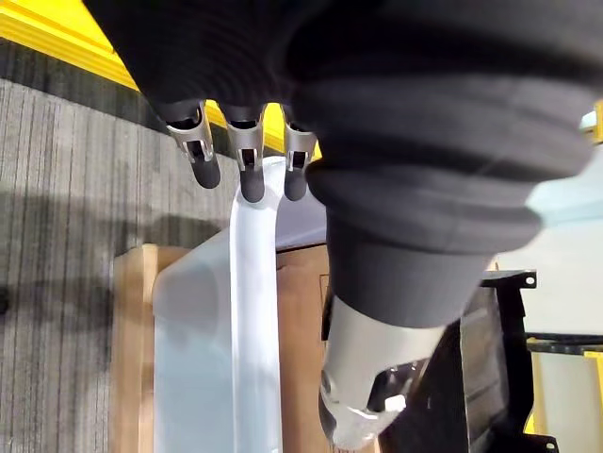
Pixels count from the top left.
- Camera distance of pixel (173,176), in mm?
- About 639 millimeters from the camera.
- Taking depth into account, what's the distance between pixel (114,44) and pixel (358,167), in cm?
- About 7.3 centimeters apart.
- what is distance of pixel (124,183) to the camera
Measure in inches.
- About 22.5 inches.
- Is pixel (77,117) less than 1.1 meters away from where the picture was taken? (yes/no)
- Yes.
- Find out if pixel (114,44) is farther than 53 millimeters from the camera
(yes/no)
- Yes.
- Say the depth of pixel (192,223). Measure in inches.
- The depth is 25.6 inches.
